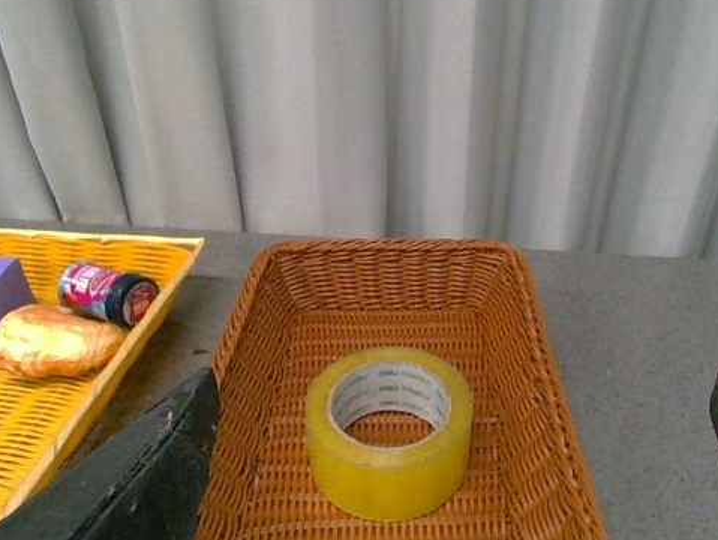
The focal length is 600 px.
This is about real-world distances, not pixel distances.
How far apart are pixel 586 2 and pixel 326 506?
1.617 feet

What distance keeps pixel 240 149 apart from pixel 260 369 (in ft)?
1.017

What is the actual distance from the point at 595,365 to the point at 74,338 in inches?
16.97

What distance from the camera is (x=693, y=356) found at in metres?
0.514

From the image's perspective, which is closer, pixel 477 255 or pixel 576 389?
pixel 576 389

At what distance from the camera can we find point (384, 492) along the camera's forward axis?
14.25 inches

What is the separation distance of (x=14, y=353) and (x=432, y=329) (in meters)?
0.336

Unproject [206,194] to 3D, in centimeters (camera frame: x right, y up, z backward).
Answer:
(-17.8, 8.9, -71.0)

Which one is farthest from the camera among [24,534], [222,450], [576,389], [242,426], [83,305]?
[83,305]

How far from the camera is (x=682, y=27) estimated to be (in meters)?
0.549

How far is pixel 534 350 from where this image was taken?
42.6 centimetres

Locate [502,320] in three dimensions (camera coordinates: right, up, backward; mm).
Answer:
(122, -43, -501)

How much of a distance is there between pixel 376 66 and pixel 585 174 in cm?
25.3

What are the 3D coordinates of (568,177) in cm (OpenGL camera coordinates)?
(22.9, 10.1, -63.3)

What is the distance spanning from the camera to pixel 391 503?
367 mm

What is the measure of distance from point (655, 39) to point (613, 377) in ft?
1.138

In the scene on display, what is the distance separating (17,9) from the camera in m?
0.593

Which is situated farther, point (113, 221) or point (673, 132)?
point (113, 221)

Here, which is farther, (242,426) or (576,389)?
(576,389)

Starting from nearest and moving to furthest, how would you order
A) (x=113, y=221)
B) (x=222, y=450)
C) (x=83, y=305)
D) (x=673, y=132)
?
(x=222, y=450)
(x=83, y=305)
(x=673, y=132)
(x=113, y=221)

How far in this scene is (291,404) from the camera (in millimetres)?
471

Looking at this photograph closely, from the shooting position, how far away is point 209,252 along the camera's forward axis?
0.695 metres

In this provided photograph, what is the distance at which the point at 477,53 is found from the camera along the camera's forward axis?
576 mm
